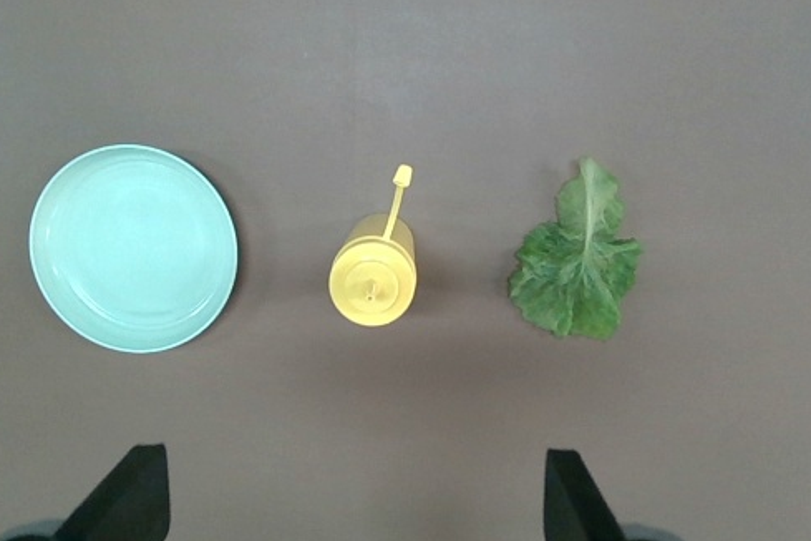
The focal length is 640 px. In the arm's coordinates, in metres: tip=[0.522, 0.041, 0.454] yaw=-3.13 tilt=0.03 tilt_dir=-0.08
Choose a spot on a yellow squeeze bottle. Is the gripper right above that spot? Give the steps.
Yellow squeeze bottle: pixel (373, 269)
Where the gripper would land: (399, 270)
Gap right in the picture ≈ -0.017 m
Gap up in the picture ≈ 0.001 m
Picture right, in the arm's axes = (cos(yaw), sin(yaw)) = (cos(-3.13), sin(-3.13)) = (-1.000, -0.012)
Picture up, in the arm's axes = (-sin(yaw), cos(yaw)) = (0.012, -1.000)
Move = gap right × picture right + gap up × picture up = -0.017 × (-1.000, -0.012) + 0.001 × (0.012, -1.000) = (0.017, -0.001) m
Goal = tip + move = (0.522, 0.041) + (0.017, -0.001) = (0.539, 0.040) m
Length of the move = √(0.017² + (-0.001)²) = 0.017 m
Lined up (within 0.02 m)? 0.017 < 0.02, so yes
